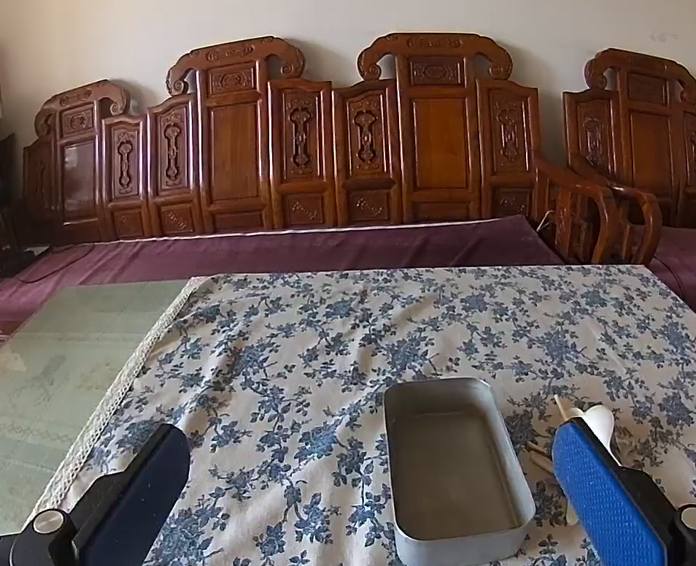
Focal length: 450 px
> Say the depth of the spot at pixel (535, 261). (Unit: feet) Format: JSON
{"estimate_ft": 3.8}
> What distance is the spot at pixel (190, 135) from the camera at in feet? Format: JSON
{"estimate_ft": 5.0}
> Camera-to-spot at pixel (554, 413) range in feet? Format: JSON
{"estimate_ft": 1.6}
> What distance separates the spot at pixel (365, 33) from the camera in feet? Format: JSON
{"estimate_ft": 4.6}
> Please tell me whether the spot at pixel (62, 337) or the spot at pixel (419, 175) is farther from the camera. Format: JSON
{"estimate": "spot at pixel (419, 175)"}
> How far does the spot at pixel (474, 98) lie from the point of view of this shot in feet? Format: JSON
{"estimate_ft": 4.5}
